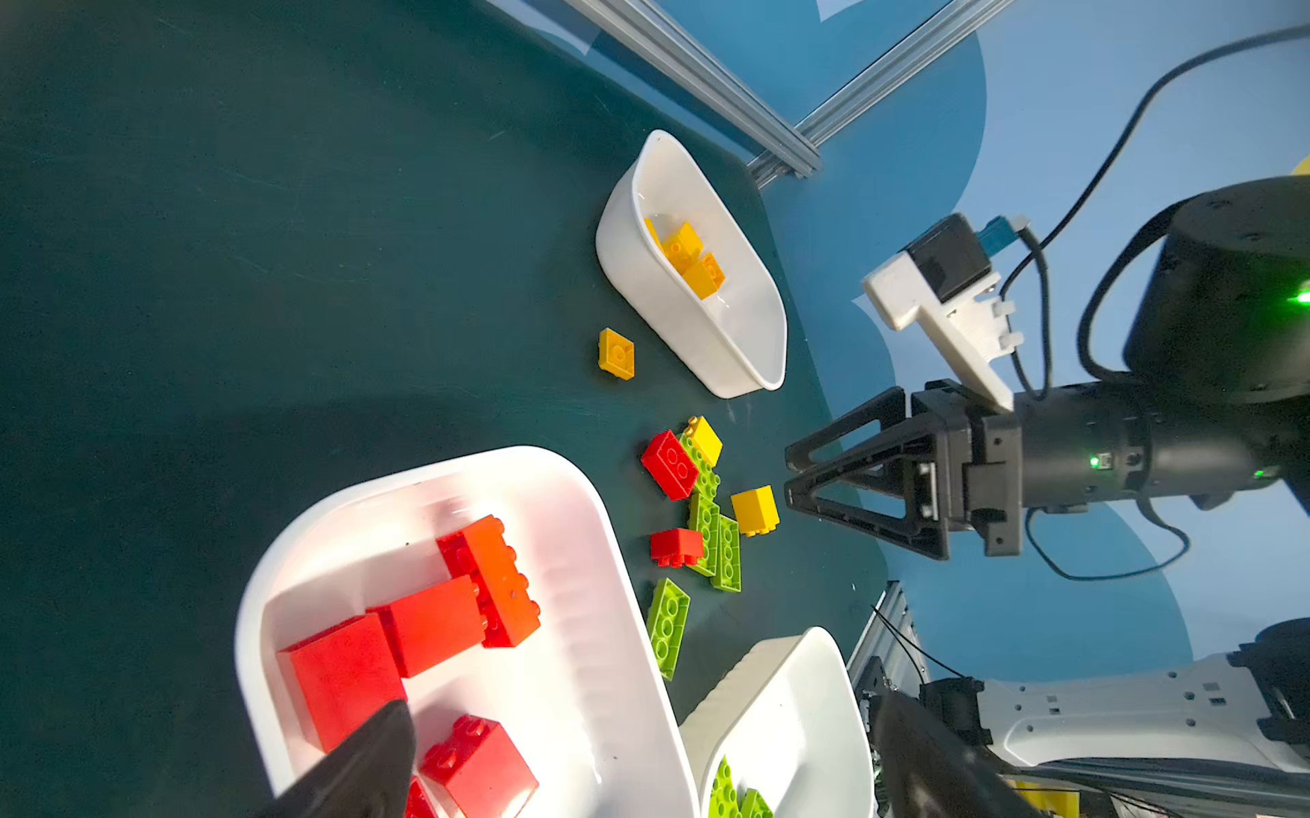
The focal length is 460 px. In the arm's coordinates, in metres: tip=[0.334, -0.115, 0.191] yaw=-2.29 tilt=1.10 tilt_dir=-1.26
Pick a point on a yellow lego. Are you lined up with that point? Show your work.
Yellow lego: at (752, 504)
Spot straight below the gripper: (387, 685)
Gap right in the picture ≈ 0.324 m
Gap up in the picture ≈ 0.140 m
Picture right, in the arm's axes = (cos(yaw), sin(yaw)) = (cos(-2.29), sin(-2.29)) = (-0.659, -0.752)
Picture up, in the arm's axes = (-sin(yaw), cos(yaw)) = (0.752, -0.659)
Move = gap right · picture right + gap up · picture up = 0.324 · (-0.659, -0.752) + 0.140 · (0.752, -0.659) = (-0.108, -0.336) m
Goal = tip + move = (0.334, -0.115) + (-0.108, -0.336) = (0.226, -0.451) m
Distance to move = √((-0.108)² + (-0.336)²) = 0.353 m
Lined up (within 0.02 m)? 0.353 ≥ 0.02, so no
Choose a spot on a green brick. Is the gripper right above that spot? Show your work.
Green brick: at (725, 538)
Spot straight below the gripper: (387, 685)
Gap right in the picture ≈ 0.286 m
Gap up in the picture ≈ 0.103 m
Picture right, in the arm's axes = (cos(yaw), sin(yaw)) = (cos(-2.29), sin(-2.29)) = (-0.659, -0.752)
Picture up, in the arm's axes = (-sin(yaw), cos(yaw)) = (0.752, -0.659)
Move = gap right · picture right + gap up · picture up = 0.286 · (-0.659, -0.752) + 0.103 · (0.752, -0.659) = (-0.111, -0.283) m
Goal = tip + move = (0.334, -0.115) + (-0.111, -0.283) = (0.223, -0.398) m
Distance to move = √((-0.111)² + (-0.283)²) = 0.304 m
Lined up (within 0.02 m)? 0.304 ≥ 0.02, so no
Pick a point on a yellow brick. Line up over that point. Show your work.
Yellow brick: at (707, 441)
Spot straight below the gripper: (387, 685)
Gap right in the picture ≈ 0.255 m
Gap up in the picture ≈ 0.184 m
Picture right, in the arm's axes = (cos(yaw), sin(yaw)) = (cos(-2.29), sin(-2.29)) = (-0.659, -0.752)
Picture up, in the arm's axes = (-sin(yaw), cos(yaw)) = (0.752, -0.659)
Move = gap right · picture right + gap up · picture up = 0.255 · (-0.659, -0.752) + 0.184 · (0.752, -0.659) = (-0.030, -0.313) m
Goal = tip + move = (0.334, -0.115) + (-0.030, -0.313) = (0.304, -0.428) m
Distance to move = √((-0.030)² + (-0.313)²) = 0.314 m
Lined up before the move (within 0.02 m)? 0.314 ≥ 0.02, so no
